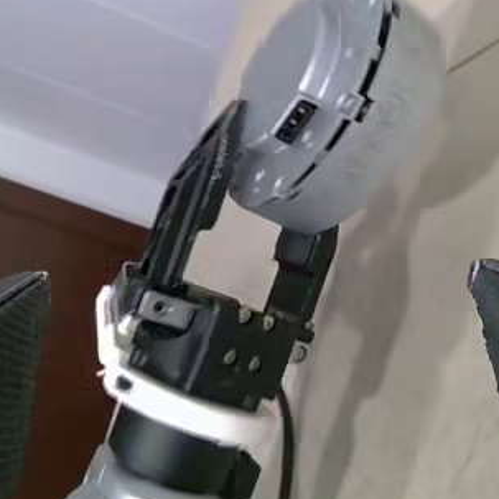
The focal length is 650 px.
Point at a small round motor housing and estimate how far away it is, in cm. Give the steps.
Location: (343, 84)
Endpoints: (240, 204), (417, 10)
Span in the image = √((417 − 240)² + (204 − 10)²) = 263 px
Real span ≈ 8.0 cm
Distance from the camera = focal length × real span / span in the image = 650 × 8.0 / 263 = 19.8 cm
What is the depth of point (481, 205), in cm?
23.2
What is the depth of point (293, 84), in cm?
19.1
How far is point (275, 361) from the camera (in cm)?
22.9
